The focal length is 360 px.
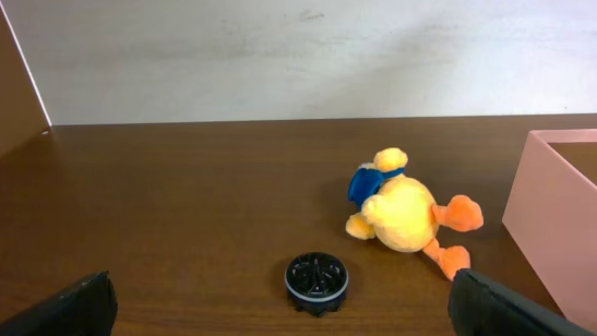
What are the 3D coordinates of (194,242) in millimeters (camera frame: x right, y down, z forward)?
(-108, 78, 366)

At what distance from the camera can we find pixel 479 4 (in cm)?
51.5

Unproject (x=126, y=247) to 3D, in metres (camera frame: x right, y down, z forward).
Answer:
(-0.180, 0.083, 0.363)

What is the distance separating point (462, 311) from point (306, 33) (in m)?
0.523

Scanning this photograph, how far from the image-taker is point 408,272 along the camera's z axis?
0.319m

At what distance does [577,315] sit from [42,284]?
451 millimetres

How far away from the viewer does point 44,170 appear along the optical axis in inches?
20.33

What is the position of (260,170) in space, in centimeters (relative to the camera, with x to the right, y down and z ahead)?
(-5.3, 0.4, 48.5)

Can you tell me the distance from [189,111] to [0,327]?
604 millimetres

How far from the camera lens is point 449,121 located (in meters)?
0.591

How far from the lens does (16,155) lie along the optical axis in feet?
1.855

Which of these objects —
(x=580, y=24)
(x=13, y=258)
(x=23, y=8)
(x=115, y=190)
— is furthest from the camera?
(x=23, y=8)

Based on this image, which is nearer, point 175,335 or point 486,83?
point 175,335

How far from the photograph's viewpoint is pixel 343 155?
0.510 meters

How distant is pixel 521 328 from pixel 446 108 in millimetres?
584

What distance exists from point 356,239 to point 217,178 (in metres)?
0.210

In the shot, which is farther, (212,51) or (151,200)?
(212,51)

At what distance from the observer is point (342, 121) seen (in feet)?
2.001

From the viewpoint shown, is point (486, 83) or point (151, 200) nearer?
point (151, 200)

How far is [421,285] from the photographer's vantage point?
1.007ft

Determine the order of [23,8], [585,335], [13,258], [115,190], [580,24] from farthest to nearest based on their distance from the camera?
[23,8], [580,24], [115,190], [13,258], [585,335]

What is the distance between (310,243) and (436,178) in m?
0.194

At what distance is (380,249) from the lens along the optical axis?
1.132 ft
